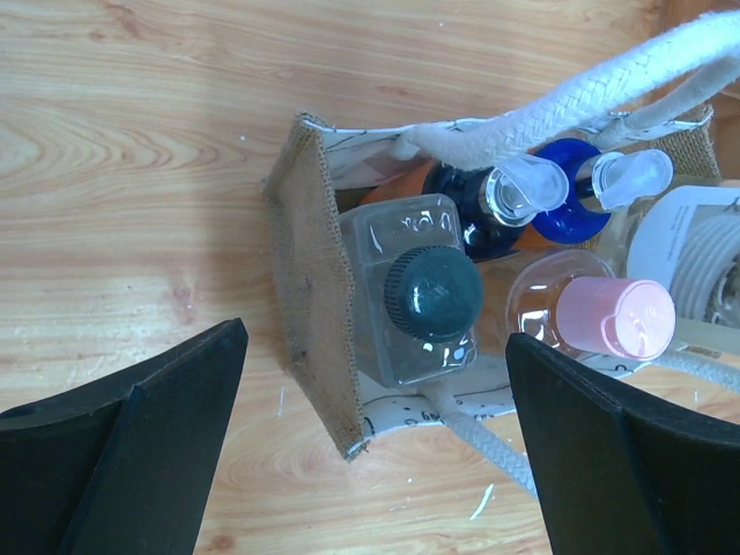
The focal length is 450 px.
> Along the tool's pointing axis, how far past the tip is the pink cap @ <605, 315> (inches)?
about 0.6 in
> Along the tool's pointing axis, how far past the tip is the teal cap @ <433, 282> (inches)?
about 0.8 in
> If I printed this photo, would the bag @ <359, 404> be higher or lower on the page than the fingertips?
lower
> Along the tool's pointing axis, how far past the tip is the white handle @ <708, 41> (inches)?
about 1.1 in
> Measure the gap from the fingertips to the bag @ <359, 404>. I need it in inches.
about 1.6 in
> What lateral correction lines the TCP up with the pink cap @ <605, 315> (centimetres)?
right: 8.3 cm
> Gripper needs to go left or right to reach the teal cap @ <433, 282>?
right
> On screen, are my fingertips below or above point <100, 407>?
above
